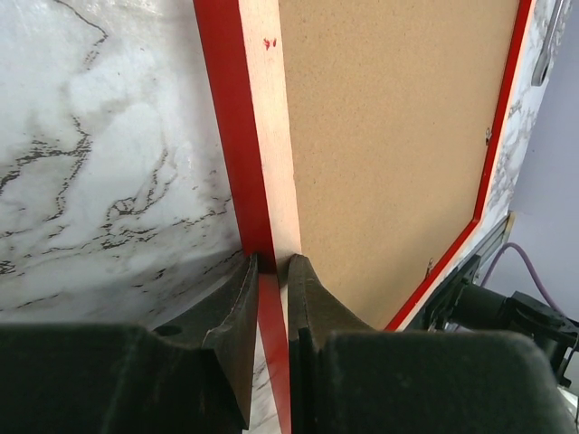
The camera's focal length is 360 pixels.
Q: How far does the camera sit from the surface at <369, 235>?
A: 22.4 centimeters.
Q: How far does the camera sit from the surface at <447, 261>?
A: 38.8 centimeters.
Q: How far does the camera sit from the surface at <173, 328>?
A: 7.6 centimeters.
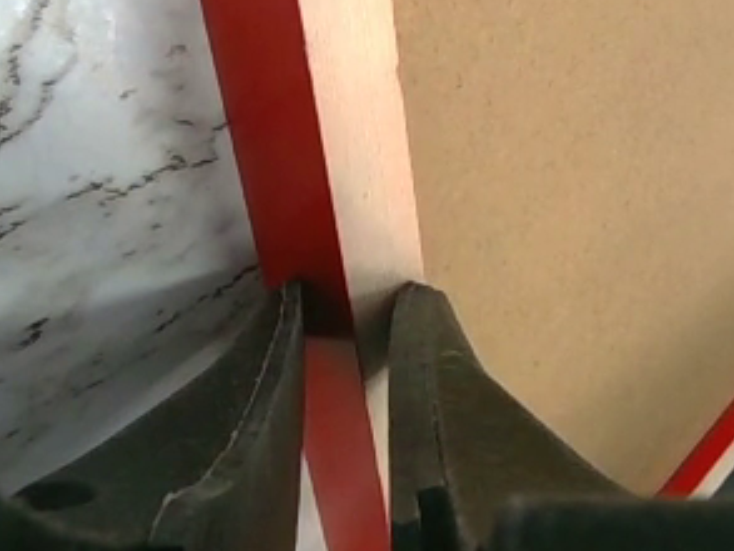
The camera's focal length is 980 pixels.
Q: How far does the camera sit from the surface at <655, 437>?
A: 29.6 centimeters.
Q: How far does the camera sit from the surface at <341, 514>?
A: 18.0 centimeters.
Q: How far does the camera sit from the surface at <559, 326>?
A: 21.9 centimeters.
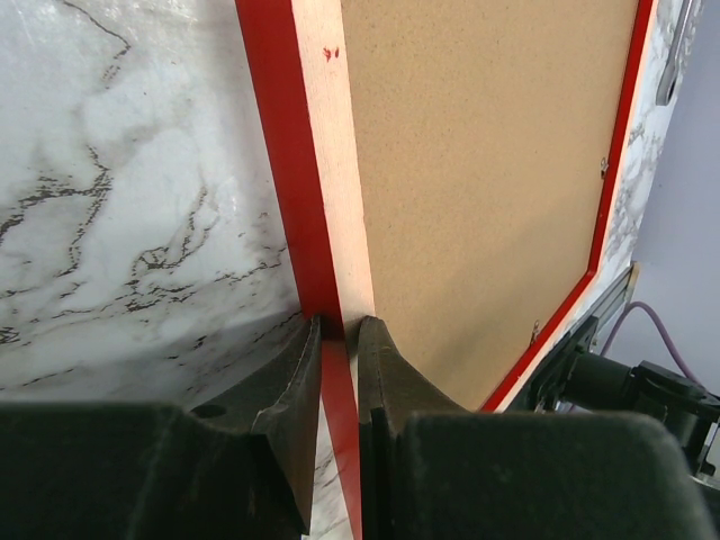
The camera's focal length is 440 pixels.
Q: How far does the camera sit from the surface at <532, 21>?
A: 19.8 centimeters.
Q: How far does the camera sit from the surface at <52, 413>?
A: 3.4 centimeters.
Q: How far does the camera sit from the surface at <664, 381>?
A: 42.5 centimeters.
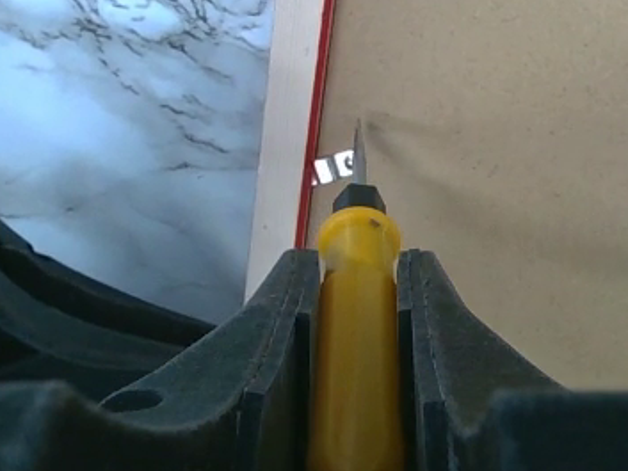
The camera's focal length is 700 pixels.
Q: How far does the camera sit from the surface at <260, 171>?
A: 24.8 centimeters.
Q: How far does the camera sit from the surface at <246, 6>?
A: 23.2 centimeters.
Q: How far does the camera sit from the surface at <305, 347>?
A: 10.5 centimeters.
